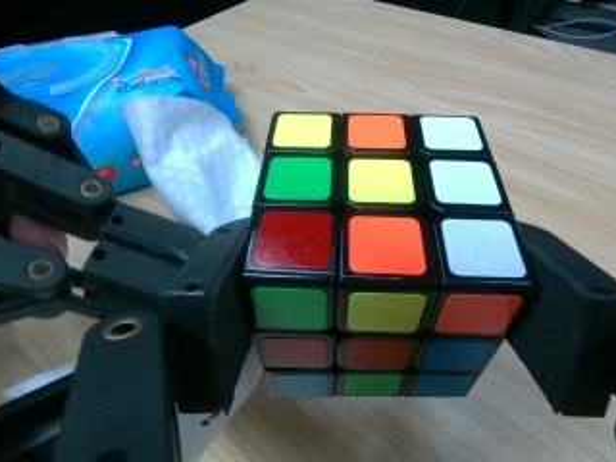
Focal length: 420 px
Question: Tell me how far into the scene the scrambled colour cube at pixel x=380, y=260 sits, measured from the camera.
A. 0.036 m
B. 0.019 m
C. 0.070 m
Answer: C.

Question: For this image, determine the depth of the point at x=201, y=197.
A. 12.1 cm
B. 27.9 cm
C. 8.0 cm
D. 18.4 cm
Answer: A.

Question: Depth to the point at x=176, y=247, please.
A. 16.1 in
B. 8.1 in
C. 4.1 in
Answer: C.

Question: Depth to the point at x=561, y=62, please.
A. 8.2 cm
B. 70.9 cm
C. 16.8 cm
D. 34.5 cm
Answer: D.

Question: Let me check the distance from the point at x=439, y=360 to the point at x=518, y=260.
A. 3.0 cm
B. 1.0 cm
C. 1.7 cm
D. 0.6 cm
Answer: A.

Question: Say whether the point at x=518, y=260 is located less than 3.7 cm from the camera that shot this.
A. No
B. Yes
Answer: A.

